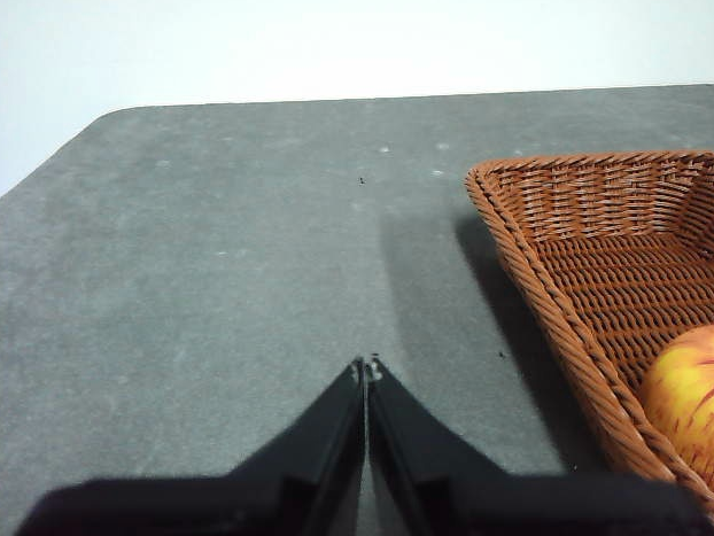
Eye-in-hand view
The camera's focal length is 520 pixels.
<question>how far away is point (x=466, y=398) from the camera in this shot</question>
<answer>roughly 272 mm</answer>
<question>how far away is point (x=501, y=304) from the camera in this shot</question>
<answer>roughly 337 mm</answer>
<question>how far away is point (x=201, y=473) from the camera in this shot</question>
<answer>roughly 241 mm</answer>
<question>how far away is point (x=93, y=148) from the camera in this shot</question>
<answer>roughly 594 mm</answer>
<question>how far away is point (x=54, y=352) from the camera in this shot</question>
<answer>roughly 311 mm</answer>
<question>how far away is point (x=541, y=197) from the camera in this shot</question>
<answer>roughly 378 mm</answer>
